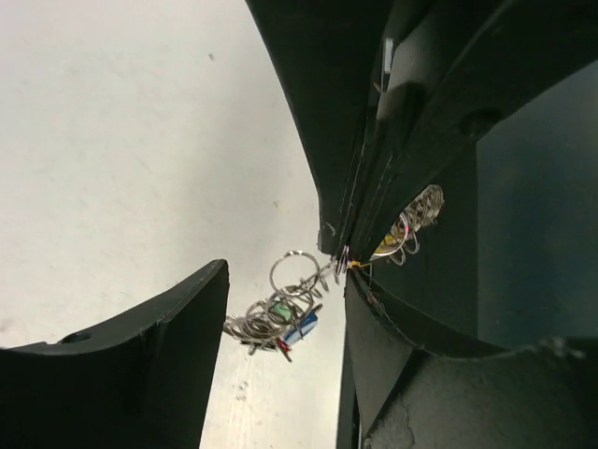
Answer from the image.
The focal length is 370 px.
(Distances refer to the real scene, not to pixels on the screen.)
The direct distance between the point at (263,213) and the point at (597,323) works out to 17.2 in.
Of the point at (253,161) and the point at (264,398), the one nearer the lens is the point at (264,398).
The camera is separated from the point at (523,323) by 17.6 in.
Relative to the camera, the point at (263,213) sits at a depth of 19.6 in.
Relative to the camera, the point at (185,21) sits at a depth of 22.9 in.
The point at (294,202) is at a depth of 19.7 in.
